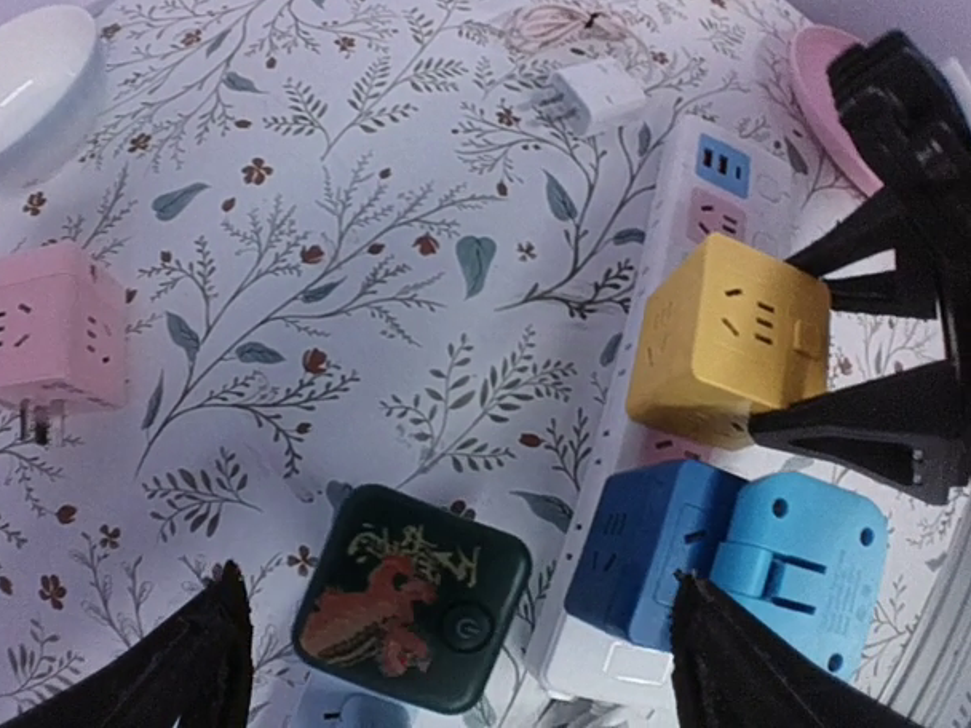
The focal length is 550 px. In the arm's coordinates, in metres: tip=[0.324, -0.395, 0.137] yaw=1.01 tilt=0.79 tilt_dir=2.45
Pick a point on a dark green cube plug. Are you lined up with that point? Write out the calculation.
Dark green cube plug: pixel (411, 621)
Going straight down, the gripper lands at: (440, 585)
Error right in the image ≈ -0.008 m
Error up in the image ≈ -0.011 m
Image right, in the arm's axes = (cos(yaw), sin(yaw)) = (cos(1.01), sin(1.01)) = (0.532, 0.847)
Image up, in the arm's axes = (-sin(yaw), cos(yaw)) = (-0.847, 0.532)
Move = error right * image right + error up * image up = -0.008 * (0.532, 0.847) + (-0.011) * (-0.847, 0.532) = (0.005, -0.013) m
Target = tip + move = (0.324, -0.395) + (0.005, -0.013) = (0.329, -0.408) m
Length of the move = sqrt(0.005^2 + (-0.013)^2) = 0.014 m
Lined up (within 0.02 m)? 0.014 < 0.02, so yes
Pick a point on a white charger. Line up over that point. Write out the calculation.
White charger: pixel (593, 98)
Going straight down, the gripper lands at: (440, 585)
Error right in the image ≈ 0.086 m
Error up in the image ≈ 0.232 m
Image right, in the arm's axes = (cos(yaw), sin(yaw)) = (cos(1.01), sin(1.01)) = (0.532, 0.847)
Image up, in the arm's axes = (-sin(yaw), cos(yaw)) = (-0.847, 0.532)
Move = error right * image right + error up * image up = 0.086 * (0.532, 0.847) + 0.232 * (-0.847, 0.532) = (-0.151, 0.196) m
Target = tip + move = (0.324, -0.395) + (-0.151, 0.196) = (0.173, -0.199) m
Length of the move = sqrt((-0.151)^2 + 0.196^2) = 0.247 m
Lined up to begin with (within 0.02 m)? 0.247 >= 0.02, so no
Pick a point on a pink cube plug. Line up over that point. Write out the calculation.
Pink cube plug: pixel (42, 332)
Going straight down, the gripper lands at: (440, 585)
Error right in the image ≈ -0.153 m
Error up in the image ≈ 0.075 m
Image right, in the arm's axes = (cos(yaw), sin(yaw)) = (cos(1.01), sin(1.01)) = (0.532, 0.847)
Image up, in the arm's axes = (-sin(yaw), cos(yaw)) = (-0.847, 0.532)
Move = error right * image right + error up * image up = -0.153 * (0.532, 0.847) + 0.075 * (-0.847, 0.532) = (-0.145, -0.090) m
Target = tip + move = (0.324, -0.395) + (-0.145, -0.090) = (0.179, -0.485) m
Length of the move = sqrt((-0.145)^2 + (-0.090)^2) = 0.171 m
Lined up to begin with (within 0.02 m)? 0.171 >= 0.02, so no
